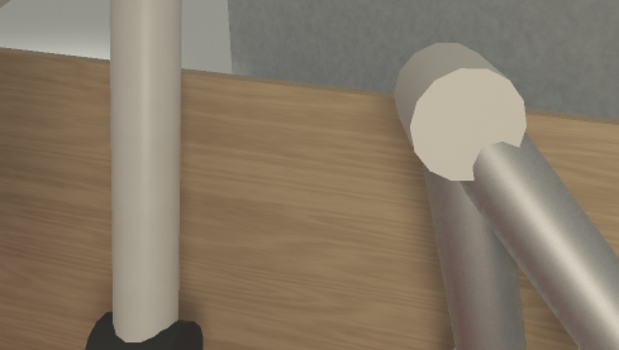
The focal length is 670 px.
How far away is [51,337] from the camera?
3.179 ft

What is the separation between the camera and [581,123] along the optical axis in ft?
1.899

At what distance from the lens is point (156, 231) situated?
675 millimetres

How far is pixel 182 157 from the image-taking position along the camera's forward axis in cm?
77.0

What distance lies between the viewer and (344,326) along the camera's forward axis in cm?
76.3

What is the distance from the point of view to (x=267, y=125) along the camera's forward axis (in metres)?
0.712
